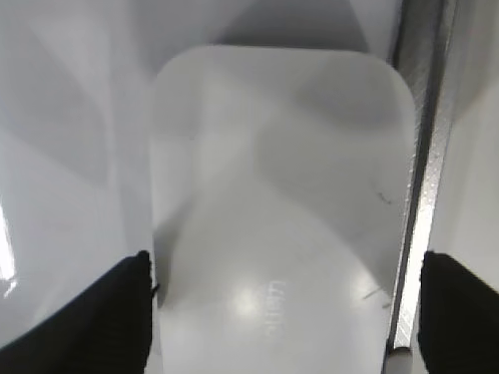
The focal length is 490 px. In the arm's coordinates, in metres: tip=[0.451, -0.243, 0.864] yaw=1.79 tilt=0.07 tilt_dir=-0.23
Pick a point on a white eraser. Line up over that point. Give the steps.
White eraser: at (281, 244)
Where the gripper would land: (283, 274)
Offset right in the picture ≈ -0.001 m
Offset up in the picture ≈ 0.007 m
Picture right, in the arm's axes = (cos(yaw), sin(yaw)) = (cos(1.79), sin(1.79)) = (-0.217, 0.976)
Picture up, in the arm's axes = (-sin(yaw), cos(yaw)) = (-0.976, -0.217)
Move = offset right × picture right + offset up × picture up = -0.001 × (-0.217, 0.976) + 0.007 × (-0.976, -0.217) = (-0.007, -0.002) m
Target = tip + move = (0.451, -0.243) + (-0.007, -0.002) = (0.444, -0.245) m
Length of the move = √((-0.007)² + (-0.002)²) = 0.007 m
Lined up before moving (within 0.02 m)? 0.007 < 0.02, so yes
